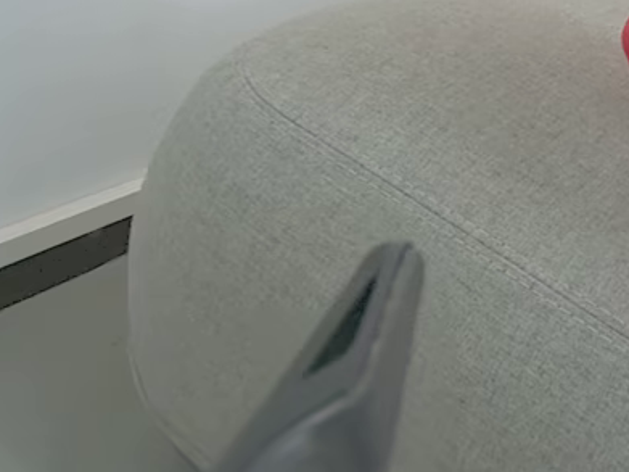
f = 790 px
Which is the more faraway one, the spot at pixel column 152, row 70 or the spot at pixel column 497, row 327?
spot at pixel column 152, row 70
The spot at pixel column 234, row 24 or the spot at pixel column 374, row 324: which one is farther away from the camera?
spot at pixel column 234, row 24
In terms of distance from the camera, does the spot at pixel column 337, row 110 exceed the spot at pixel column 483, row 374?
Yep.
Where along the depth axis is the spot at pixel column 283, row 324, counting from the camera in millimeters? Number only.
386
Quick check: how far is the spot at pixel column 497, row 327 from the spot at pixel column 152, row 70 in millimeters? Number only.
459
Now find how far the spot at pixel column 374, row 324 is from the spot at pixel column 337, row 110. Measure in millimeters. Number only.
297
